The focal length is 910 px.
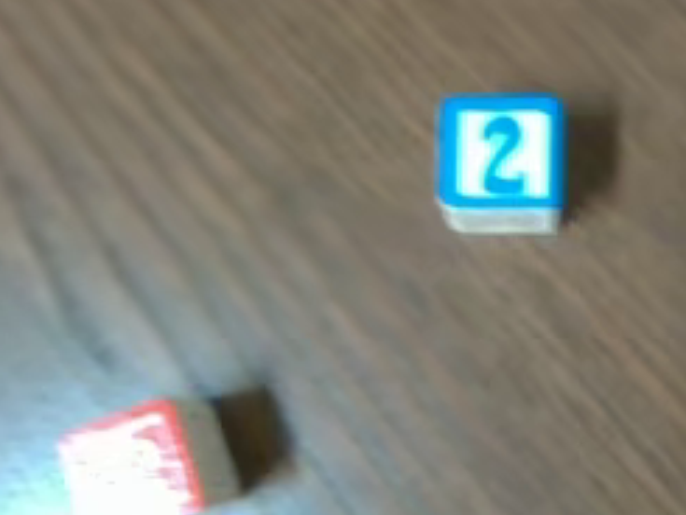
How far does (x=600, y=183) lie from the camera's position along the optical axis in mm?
253

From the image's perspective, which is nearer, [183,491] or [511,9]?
[183,491]

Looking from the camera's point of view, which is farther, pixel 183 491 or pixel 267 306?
pixel 267 306

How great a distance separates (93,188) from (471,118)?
0.118 meters

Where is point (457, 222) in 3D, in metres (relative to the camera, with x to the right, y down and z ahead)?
(0.032, -0.009, 0.245)

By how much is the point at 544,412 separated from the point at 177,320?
0.108 m

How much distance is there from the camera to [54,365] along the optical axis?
10.84 inches

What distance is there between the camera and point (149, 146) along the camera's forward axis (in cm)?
28.2

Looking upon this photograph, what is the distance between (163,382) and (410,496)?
0.078 metres

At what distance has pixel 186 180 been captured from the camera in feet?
0.912

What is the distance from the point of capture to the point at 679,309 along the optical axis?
0.792ft

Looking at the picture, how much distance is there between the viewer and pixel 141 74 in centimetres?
28.7

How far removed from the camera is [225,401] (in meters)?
0.263

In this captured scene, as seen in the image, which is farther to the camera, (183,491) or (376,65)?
(376,65)

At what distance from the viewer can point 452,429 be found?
0.248 meters

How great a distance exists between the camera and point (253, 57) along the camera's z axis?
0.281m

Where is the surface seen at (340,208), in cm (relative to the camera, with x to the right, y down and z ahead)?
(0.0, -1.4, 26.7)

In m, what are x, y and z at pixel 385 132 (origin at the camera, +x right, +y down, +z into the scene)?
(0.013, -0.036, 0.268)

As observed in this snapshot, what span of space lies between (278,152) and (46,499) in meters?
0.119

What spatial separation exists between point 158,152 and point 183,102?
0.055 ft

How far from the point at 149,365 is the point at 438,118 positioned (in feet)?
0.357
